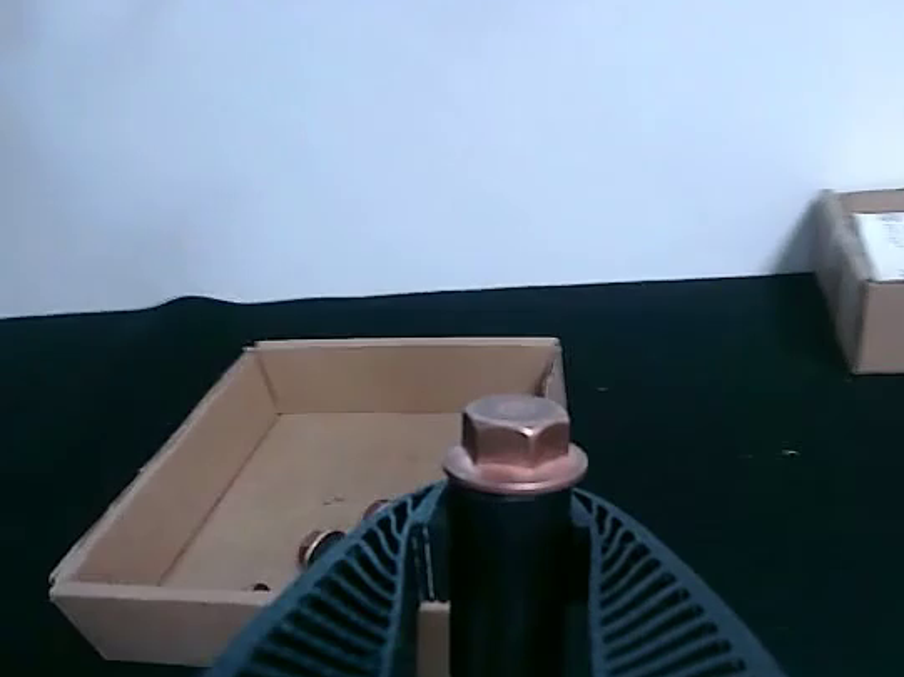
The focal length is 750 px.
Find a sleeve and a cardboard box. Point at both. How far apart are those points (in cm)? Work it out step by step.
Sleeve: pixel (502, 587), depth ≈ 11.7 cm
Cardboard box: pixel (166, 627), depth ≈ 27.6 cm
Difference across the image ≈ 14.5 cm
Depth difference = 27.6 − 11.7 = 15.9 cm
Total distance = √(difference across the image² + depth difference²) = √(14.5² + 15.9²) = 21.5 cm
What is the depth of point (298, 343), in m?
0.400
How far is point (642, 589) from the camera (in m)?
0.104
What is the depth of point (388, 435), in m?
0.388
